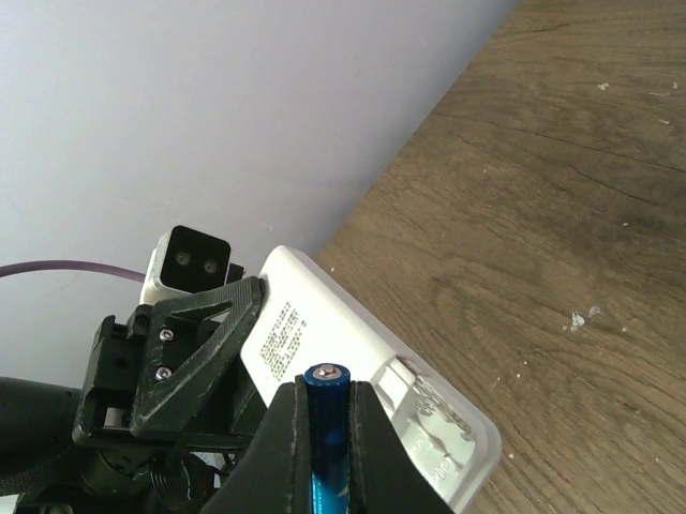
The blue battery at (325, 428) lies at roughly nine centimetres from the camera.
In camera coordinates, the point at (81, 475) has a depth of twenty-three centimetres.
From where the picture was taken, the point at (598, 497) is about twenty-seven centimetres away.
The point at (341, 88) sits fifty-nine centimetres from the camera.
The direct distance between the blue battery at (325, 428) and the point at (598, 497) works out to twenty-eight centimetres.
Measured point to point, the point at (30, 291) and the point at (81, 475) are forty-one centimetres apart.
